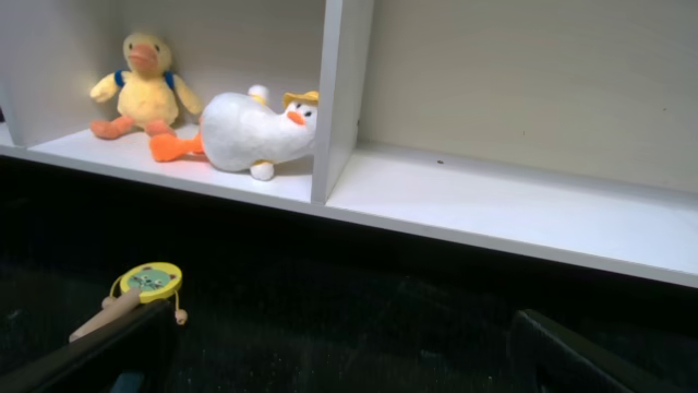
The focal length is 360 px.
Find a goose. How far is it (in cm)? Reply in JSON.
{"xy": [256, 130], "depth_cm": 33.2}
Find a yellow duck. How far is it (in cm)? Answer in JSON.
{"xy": [137, 81], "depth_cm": 42.7}
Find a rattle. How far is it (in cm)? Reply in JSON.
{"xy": [137, 289], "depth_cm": 29.9}
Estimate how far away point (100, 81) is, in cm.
44.1
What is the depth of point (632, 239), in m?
0.329
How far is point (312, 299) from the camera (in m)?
0.333
